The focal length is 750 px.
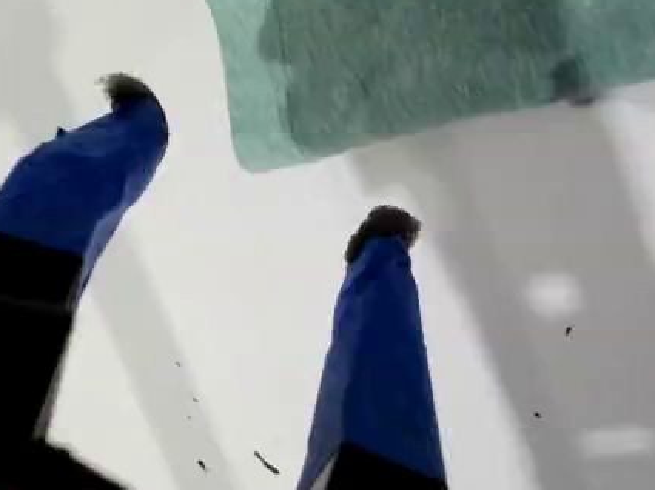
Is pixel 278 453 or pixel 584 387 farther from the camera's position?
pixel 278 453

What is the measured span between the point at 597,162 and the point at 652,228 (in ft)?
0.062

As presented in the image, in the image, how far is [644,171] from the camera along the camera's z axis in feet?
0.532

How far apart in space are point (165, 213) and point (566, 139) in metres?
0.136

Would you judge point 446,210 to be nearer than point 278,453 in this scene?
Yes

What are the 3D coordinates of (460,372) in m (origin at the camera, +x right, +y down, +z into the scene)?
(0.037, 0.035, 0.208)

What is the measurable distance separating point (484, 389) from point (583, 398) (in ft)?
0.089

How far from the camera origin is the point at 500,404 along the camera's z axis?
0.670 feet

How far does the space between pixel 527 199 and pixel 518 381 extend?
0.170ft

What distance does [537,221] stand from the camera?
17.8 centimetres

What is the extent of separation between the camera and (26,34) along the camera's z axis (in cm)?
25.5

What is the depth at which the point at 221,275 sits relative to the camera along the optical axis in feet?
0.814

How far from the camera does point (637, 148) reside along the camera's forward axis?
16.2cm

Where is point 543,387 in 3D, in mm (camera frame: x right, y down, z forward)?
(56, 37, 194)

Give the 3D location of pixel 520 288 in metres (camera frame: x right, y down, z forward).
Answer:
(0.048, 0.011, 0.187)

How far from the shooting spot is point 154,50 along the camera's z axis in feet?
0.758

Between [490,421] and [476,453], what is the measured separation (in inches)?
0.52

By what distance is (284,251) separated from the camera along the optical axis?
0.757 ft

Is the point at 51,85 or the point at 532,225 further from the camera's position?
the point at 51,85

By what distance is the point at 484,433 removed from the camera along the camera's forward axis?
211 mm

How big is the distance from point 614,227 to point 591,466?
0.068 m
